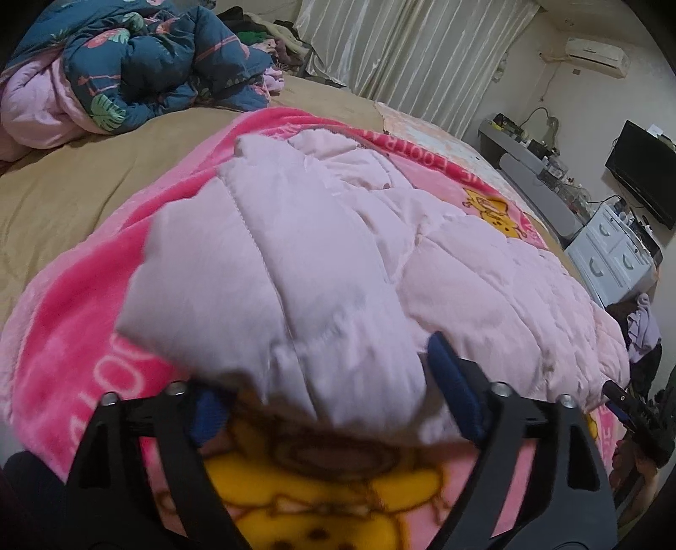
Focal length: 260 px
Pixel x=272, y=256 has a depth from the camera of 3.7 inches.
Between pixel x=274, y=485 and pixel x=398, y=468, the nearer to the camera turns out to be pixel x=274, y=485.
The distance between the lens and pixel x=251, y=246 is 3.7 inches.
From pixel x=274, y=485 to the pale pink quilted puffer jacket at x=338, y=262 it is 5.8 inches.
